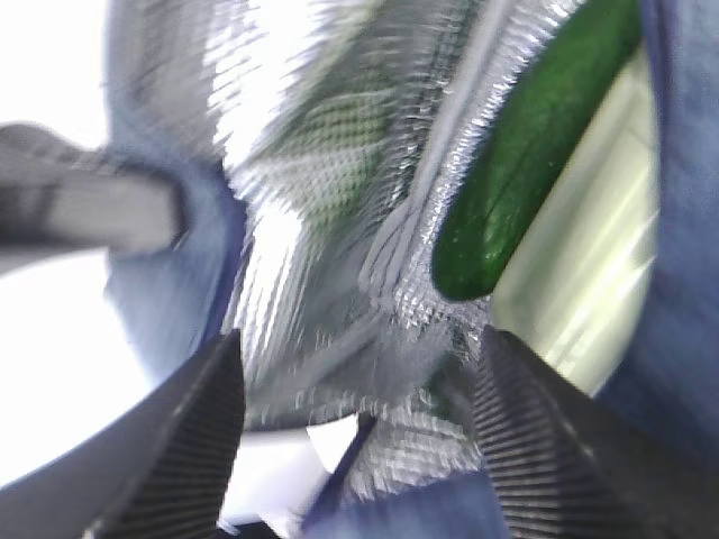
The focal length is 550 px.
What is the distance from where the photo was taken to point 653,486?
0.065 metres

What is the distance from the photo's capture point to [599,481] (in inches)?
2.66

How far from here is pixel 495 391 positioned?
0.105 meters

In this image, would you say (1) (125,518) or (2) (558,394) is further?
(2) (558,394)

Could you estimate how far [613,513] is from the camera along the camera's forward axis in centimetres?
6.2

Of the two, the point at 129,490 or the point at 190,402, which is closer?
the point at 129,490

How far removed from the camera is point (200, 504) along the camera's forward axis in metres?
0.093

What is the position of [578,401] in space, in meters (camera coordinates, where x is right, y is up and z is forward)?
(0.034, -0.024, 0.088)

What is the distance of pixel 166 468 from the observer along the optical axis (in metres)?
0.078

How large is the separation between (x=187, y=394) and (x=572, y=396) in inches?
2.44

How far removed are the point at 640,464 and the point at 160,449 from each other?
0.207ft

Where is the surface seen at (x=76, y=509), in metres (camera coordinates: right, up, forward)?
(-0.031, -0.029, 0.061)

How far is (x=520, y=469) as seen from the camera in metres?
0.095

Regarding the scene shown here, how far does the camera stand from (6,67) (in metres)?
0.268

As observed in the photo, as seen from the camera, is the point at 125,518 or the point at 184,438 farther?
the point at 184,438

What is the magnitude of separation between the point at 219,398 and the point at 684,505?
74 mm
